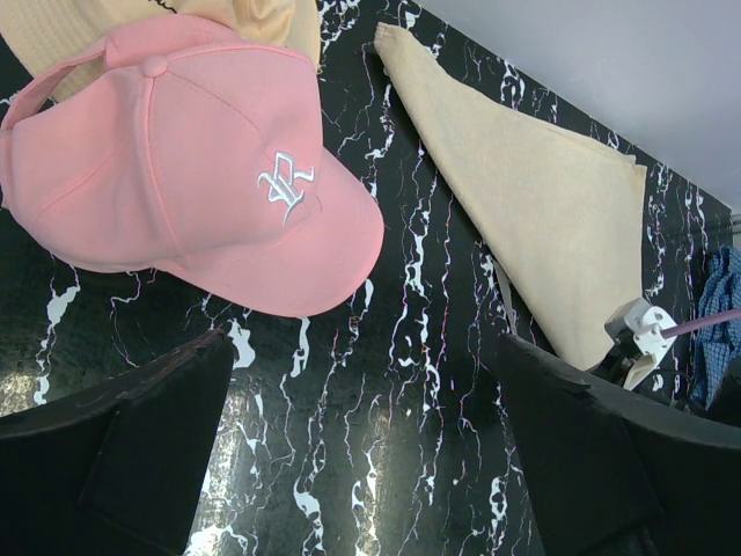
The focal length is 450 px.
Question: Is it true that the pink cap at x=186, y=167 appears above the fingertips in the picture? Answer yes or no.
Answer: yes

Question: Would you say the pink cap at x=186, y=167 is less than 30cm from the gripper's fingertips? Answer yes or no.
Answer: yes

